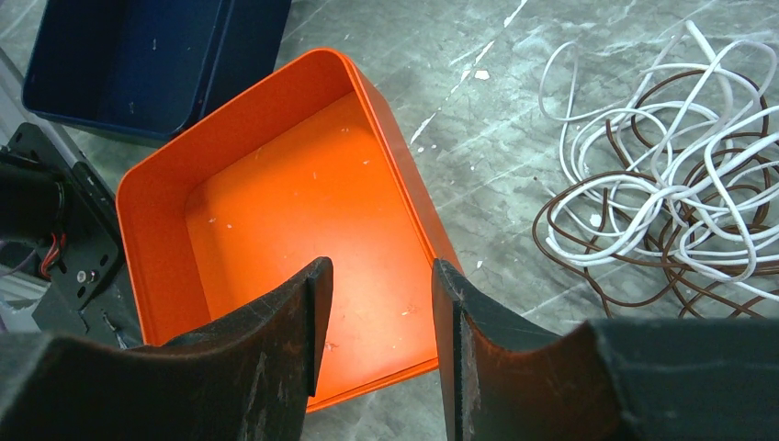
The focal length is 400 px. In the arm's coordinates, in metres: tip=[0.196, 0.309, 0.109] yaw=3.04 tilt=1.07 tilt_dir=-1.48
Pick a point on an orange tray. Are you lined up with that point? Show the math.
Orange tray: pixel (282, 186)
Spot straight below the gripper: (441, 275)
Gap right in the image ≈ -0.115 m
Gap up in the image ≈ 0.065 m
Image right, in the arm's axes = (cos(yaw), sin(yaw)) = (cos(3.04), sin(3.04)) = (-0.995, 0.101)
Image up, in the arm's axes = (-sin(yaw), cos(yaw)) = (-0.101, -0.995)
Move = gap right × image right + gap up × image up = -0.115 × (-0.995, 0.101) + 0.065 × (-0.101, -0.995) = (0.108, -0.076) m
Target = tip + move = (0.196, 0.309) + (0.108, -0.076) = (0.304, 0.233) m
Length of the move = √(0.108² + (-0.076)²) = 0.132 m
Lined up (within 0.02 m)? 0.132 ≥ 0.02, so no
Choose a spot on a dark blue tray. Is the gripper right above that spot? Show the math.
Dark blue tray: pixel (141, 63)
Spot straight below the gripper: (441, 275)
Gap right in the image ≈ -0.269 m
Gap up in the image ≈ 0.189 m
Image right, in the arm's axes = (cos(yaw), sin(yaw)) = (cos(3.04), sin(3.04)) = (-0.995, 0.101)
Image up, in the arm's axes = (-sin(yaw), cos(yaw)) = (-0.101, -0.995)
Move = gap right × image right + gap up × image up = -0.269 × (-0.995, 0.101) + 0.189 × (-0.101, -0.995) = (0.249, -0.215) m
Target = tip + move = (0.196, 0.309) + (0.249, -0.215) = (0.445, 0.094) m
Length of the move = √(0.249² + (-0.215)²) = 0.329 m
Lined up (within 0.02 m)? 0.329 ≥ 0.02, so no
